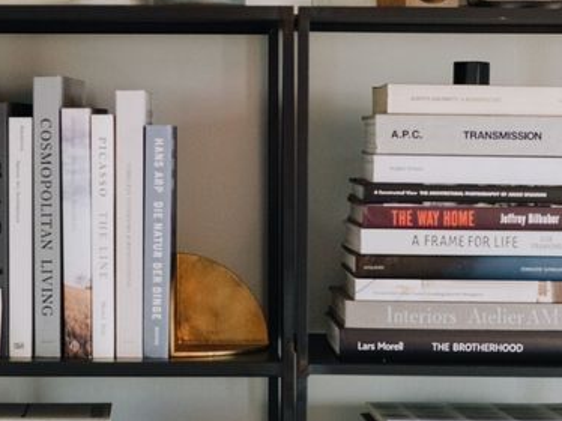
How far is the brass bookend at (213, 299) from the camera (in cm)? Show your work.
Opposite edges: (200, 255), (200, 360)
Actual size ≈ 13.0 cm
Size in pixels = 360 - 255 = 105 px
Focal length ≈ 1330 px
Depth = focal length · actual size / size in pixels = 1330 · 13.0 / 105 = 164.7 cm
